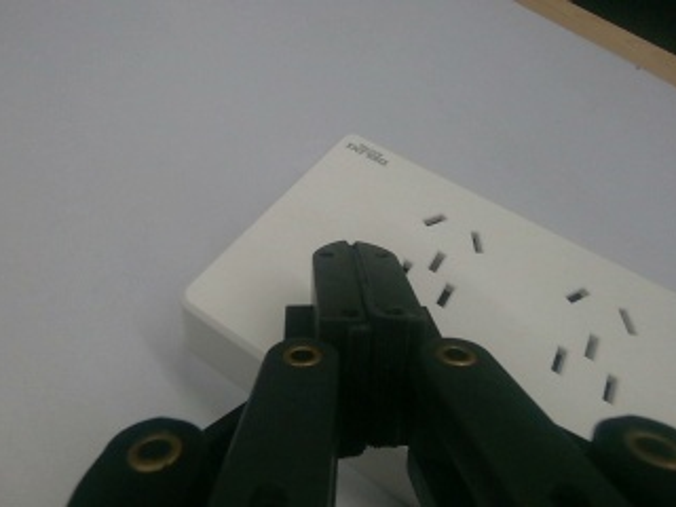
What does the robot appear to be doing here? Reaching toward a power strip
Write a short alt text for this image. Black robot gripper above a white power strip on a pale surface.
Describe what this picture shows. A closed black gripper with brass-coloured pivots is held over a white power strip with slotted sockets, which rests on a plain pale surface.
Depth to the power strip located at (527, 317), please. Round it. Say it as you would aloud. Thirteen centimetres
